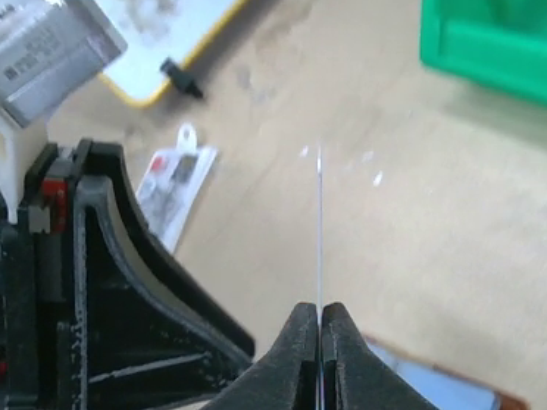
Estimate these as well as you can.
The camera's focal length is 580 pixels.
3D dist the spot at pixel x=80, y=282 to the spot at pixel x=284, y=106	269 mm.
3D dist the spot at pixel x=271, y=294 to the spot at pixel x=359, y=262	63 mm.
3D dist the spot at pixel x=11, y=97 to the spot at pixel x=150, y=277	82 mm.
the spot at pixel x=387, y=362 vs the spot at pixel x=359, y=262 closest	The spot at pixel x=387, y=362.
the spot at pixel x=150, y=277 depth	226 mm.
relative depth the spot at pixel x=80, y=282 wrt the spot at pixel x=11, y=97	30 mm.
